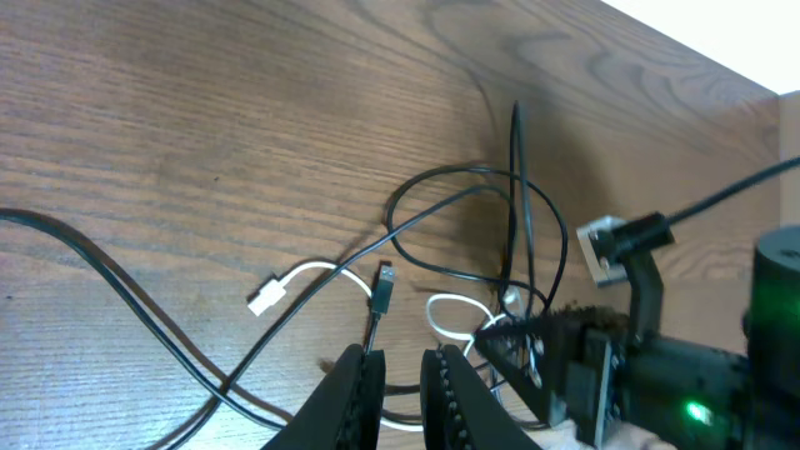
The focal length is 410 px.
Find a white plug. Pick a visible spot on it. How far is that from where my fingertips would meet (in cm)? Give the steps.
Where the fingertips would meet: at (399, 369), depth ~ 9.5 cm
White plug: at (270, 294), depth ~ 29.9 cm
Forward = object depth - fingertip depth = 29.9 - 9.5 = 20.4 cm
Right of the fingertips ~ -9.7 cm
Down from the fingertips ~ 1.7 cm
Straight-line distance = sqrt(forward**2 + right**2 + down**2) = sqrt(20.4**2 + (-9.7)**2 + 1.7**2) = 22.7 cm
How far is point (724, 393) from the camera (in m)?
0.200
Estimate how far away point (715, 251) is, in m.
0.631
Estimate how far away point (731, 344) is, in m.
0.649
